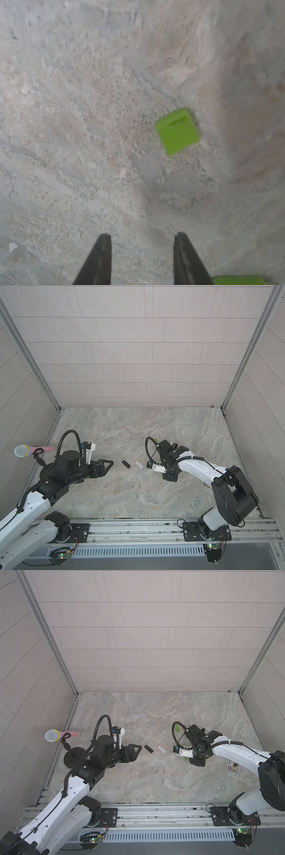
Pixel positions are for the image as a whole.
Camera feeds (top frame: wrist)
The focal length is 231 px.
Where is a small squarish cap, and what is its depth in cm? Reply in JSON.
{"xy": [177, 131], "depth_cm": 11.6}
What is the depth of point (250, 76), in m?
0.118
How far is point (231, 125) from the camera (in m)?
0.127
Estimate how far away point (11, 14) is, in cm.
9.7
